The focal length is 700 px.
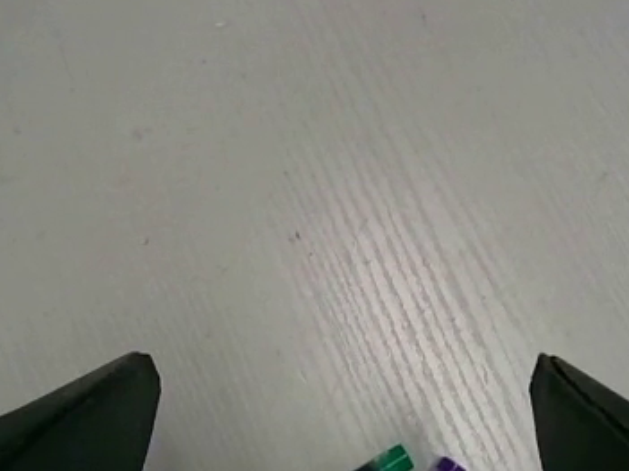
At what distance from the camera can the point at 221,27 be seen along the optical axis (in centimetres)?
28.1

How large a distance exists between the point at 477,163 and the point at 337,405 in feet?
0.34

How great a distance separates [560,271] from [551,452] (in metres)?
0.13

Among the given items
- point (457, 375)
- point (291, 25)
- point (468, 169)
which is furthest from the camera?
point (291, 25)

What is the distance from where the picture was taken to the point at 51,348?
245 millimetres

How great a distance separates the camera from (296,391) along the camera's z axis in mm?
238

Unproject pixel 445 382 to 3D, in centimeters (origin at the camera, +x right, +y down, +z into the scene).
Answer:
(4.5, 5.1, 23.7)

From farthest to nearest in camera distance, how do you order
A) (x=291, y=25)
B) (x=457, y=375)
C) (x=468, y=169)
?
(x=291, y=25), (x=468, y=169), (x=457, y=375)

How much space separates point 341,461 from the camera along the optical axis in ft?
0.76

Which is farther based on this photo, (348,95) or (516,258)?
(348,95)

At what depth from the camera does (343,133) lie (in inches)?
10.47

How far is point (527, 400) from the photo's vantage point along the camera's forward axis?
234 millimetres

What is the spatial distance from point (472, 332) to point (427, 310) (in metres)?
0.02

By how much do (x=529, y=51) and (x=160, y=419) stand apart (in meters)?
0.19

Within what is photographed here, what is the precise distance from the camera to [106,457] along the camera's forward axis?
0.405 feet

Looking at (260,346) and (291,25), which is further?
(291,25)

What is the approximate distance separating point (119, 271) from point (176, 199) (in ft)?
0.11

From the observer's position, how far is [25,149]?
0.27 metres

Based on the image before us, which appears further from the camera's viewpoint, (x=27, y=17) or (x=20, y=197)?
(x=27, y=17)

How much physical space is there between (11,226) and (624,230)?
8.72 inches

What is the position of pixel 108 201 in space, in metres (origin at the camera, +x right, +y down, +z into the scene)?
(-0.074, -0.012, 0.261)

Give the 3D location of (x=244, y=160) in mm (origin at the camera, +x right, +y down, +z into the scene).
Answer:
(-25, -27, 264)

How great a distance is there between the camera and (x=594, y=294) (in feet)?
0.80
